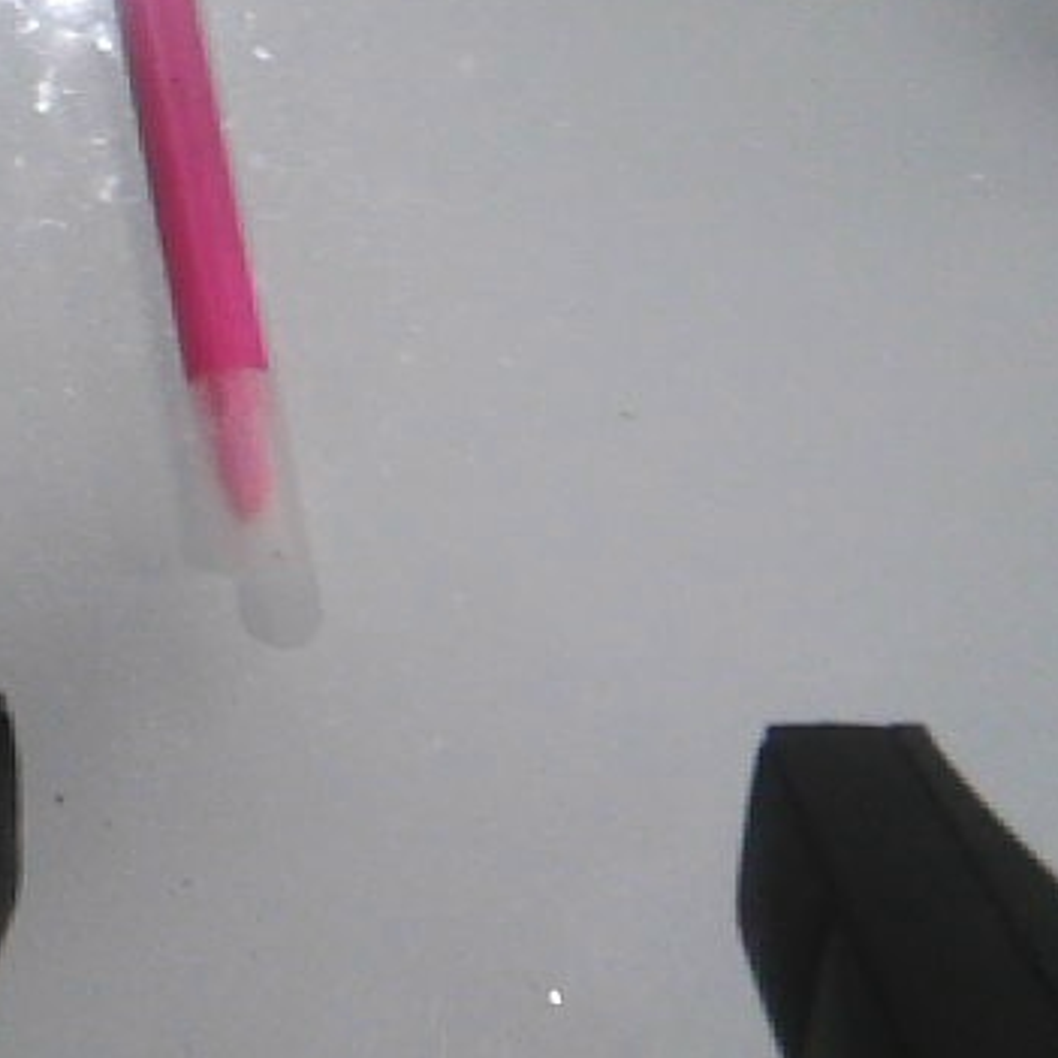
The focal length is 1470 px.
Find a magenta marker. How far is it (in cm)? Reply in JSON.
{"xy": [197, 212], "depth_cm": 27.0}
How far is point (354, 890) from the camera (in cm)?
26.1
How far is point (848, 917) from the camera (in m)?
0.088
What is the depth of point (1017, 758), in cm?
26.8
